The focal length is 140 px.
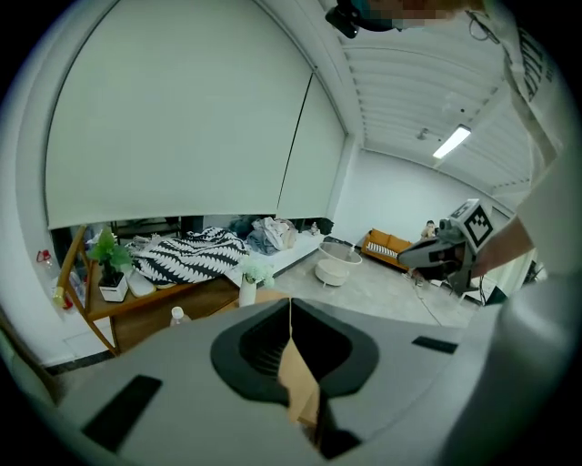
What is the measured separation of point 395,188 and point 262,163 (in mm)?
3576

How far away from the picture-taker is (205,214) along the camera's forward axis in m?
0.854

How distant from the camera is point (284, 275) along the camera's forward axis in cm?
176.7

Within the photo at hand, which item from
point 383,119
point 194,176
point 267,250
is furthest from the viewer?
point 383,119

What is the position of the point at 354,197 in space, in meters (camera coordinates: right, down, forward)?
(1.776, -0.968, 3.496)

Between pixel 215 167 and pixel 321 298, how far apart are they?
1.613 meters

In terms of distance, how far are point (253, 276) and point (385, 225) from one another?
3866 mm

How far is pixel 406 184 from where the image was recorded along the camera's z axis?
2806 mm

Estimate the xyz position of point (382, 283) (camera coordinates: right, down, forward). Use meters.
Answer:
(1.640, 0.886, 2.074)

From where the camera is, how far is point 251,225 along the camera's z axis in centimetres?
148.3

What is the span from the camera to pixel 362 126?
7.589ft

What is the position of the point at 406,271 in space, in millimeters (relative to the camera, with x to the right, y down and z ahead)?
(2780, 916, 2635)

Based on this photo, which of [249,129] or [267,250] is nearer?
[249,129]

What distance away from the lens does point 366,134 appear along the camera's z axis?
2.654 m

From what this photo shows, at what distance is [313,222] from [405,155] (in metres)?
3.024

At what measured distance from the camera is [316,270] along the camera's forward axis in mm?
1846

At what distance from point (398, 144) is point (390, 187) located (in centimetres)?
110.2

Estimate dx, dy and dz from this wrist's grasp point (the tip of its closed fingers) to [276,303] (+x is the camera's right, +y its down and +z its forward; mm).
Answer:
(-17, 0, -12)

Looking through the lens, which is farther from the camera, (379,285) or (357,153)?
(357,153)

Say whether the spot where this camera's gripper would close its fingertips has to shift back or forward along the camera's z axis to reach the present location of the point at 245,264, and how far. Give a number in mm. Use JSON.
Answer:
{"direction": "forward", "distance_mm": 391}

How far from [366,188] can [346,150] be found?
128.6 centimetres

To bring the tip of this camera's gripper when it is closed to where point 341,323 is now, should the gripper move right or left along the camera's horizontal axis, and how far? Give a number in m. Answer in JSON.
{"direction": "right", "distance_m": 0.019}

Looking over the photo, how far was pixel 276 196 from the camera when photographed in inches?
55.92

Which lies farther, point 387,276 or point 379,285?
point 387,276

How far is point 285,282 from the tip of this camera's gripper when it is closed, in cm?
160.9

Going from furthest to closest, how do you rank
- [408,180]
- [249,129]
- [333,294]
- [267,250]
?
1. [408,180]
2. [333,294]
3. [267,250]
4. [249,129]

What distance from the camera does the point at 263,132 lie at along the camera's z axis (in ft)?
3.147
